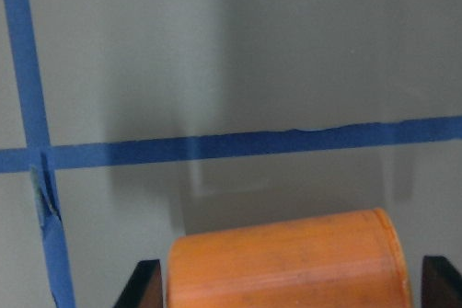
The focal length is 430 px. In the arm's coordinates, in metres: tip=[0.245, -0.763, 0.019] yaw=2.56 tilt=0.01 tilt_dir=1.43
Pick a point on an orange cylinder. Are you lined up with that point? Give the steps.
Orange cylinder: pixel (289, 279)
Where the gripper would land: (287, 267)
Error right in the image: about -0.001 m
Error up in the image: about 0.003 m
Image right, in the arm's axes = (cos(yaw), sin(yaw)) = (cos(2.56), sin(2.56)) = (-0.836, 0.549)
Image up, in the arm's axes = (-sin(yaw), cos(yaw)) = (-0.549, -0.836)
Move = error right * image right + error up * image up = -0.001 * (-0.836, 0.549) + 0.003 * (-0.549, -0.836) = (-0.001, -0.003) m
Target = tip + move = (0.245, -0.763) + (-0.001, -0.003) = (0.244, -0.766) m
Length of the move = sqrt((-0.001)^2 + (-0.003)^2) = 0.003 m
Lined up (within 0.02 m)? 0.003 < 0.02, so yes
